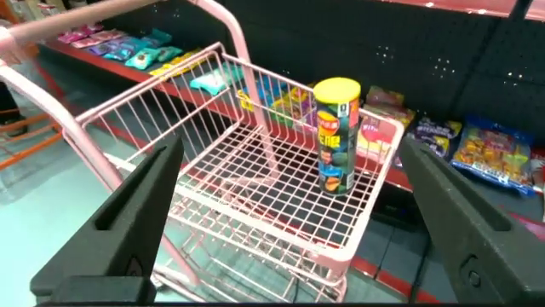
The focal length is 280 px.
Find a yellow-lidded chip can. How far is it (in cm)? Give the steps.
Location: (337, 90)
Opposite edges: (318, 136), (356, 136)
Size in pixels = 356 - 318 = 38 px
True size ≈ 6.1 cm
Distance from the camera = focal length · true size / size in pixels = 280 · 6.1 / 38 = 44.9 cm
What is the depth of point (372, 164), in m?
0.718
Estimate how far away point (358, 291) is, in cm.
96.1
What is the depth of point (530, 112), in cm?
73.8
